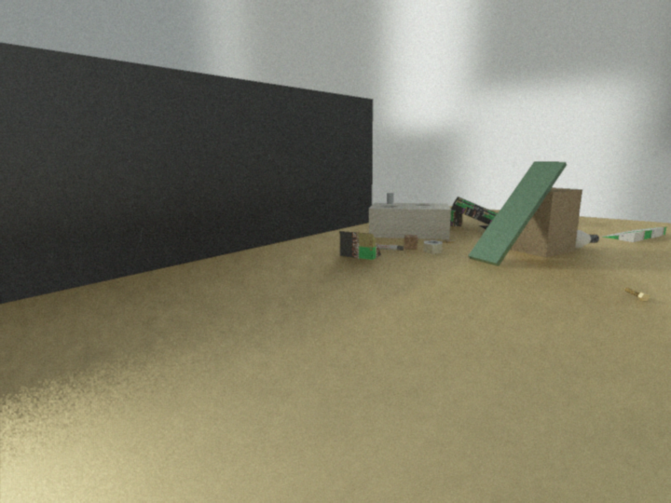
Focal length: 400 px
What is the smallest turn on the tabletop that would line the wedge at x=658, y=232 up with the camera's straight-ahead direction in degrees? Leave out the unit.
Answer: 61
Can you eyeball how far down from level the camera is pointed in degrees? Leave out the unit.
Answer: 14
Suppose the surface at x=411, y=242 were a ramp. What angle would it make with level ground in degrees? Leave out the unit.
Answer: 89
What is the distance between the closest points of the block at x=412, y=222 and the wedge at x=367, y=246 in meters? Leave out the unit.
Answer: 0.134
